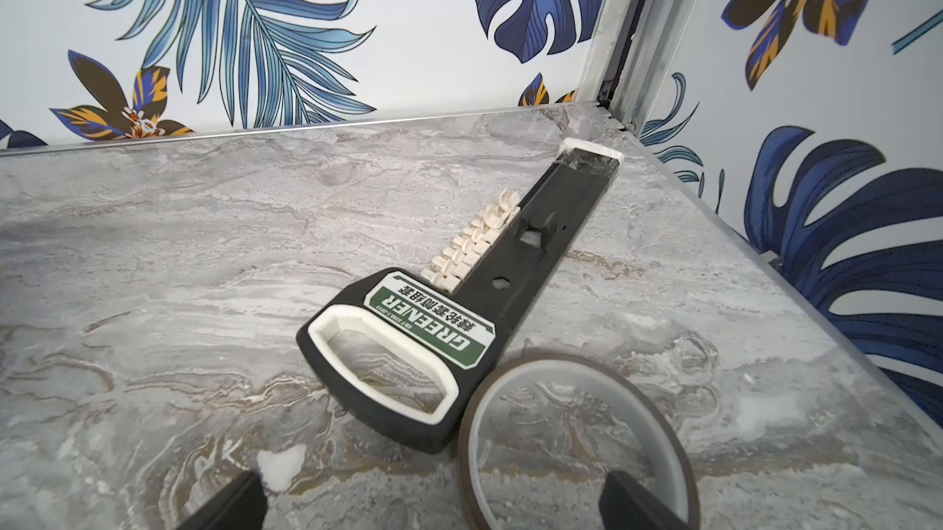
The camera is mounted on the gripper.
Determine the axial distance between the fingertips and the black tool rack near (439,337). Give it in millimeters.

90

